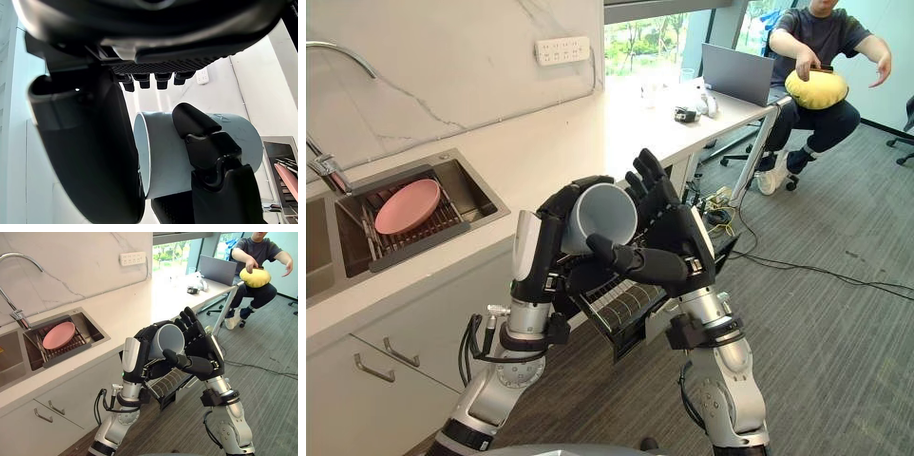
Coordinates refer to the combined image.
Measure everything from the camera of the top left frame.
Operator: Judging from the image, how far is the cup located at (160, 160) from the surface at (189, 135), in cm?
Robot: About 2.9 cm apart.
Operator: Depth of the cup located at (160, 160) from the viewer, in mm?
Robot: It's about 105 mm away.
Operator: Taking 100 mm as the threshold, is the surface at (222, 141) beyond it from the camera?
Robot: no
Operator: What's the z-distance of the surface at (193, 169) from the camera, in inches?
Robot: 4.5 in from the camera.
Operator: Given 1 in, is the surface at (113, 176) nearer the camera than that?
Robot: no
